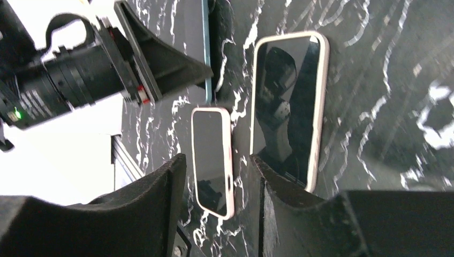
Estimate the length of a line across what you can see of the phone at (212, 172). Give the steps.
True span: about 15.5 cm
Endpoints: (209, 107), (215, 216)
Apparent span = sqrt((215 - 209)^2 + (216 - 107)^2) = 109 px
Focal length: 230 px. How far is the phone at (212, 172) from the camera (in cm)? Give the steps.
Depth = focal length * true span / apparent span = 230 * 15.5 / 109 = 32.7 cm
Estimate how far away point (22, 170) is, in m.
0.555
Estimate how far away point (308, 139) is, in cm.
21.0
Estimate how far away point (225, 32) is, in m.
0.288
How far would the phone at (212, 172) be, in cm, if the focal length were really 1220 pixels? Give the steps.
Depth = focal length * true span / apparent span = 1220 * 15.5 / 109 = 173.5 cm
